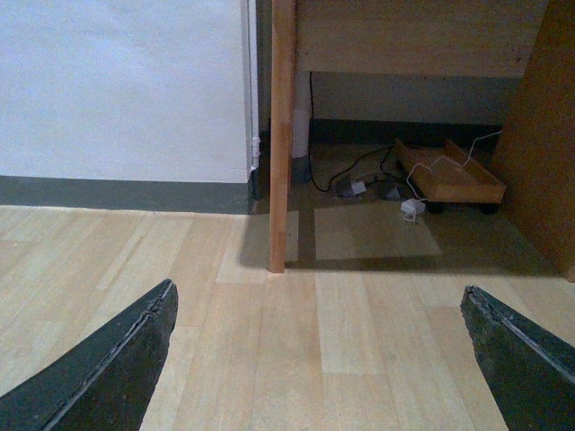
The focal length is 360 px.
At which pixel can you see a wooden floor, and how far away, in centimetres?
(296, 360), 68.3 cm
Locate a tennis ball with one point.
I can't see the tennis ball here.
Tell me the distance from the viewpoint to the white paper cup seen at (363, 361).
This photo doesn't show any white paper cup.
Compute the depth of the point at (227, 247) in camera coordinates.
In camera coordinates, the point at (227, 247) has a depth of 99.1 cm.
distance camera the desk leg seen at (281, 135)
In this image, the depth of the desk leg seen at (281, 135) is roughly 71.2 cm.
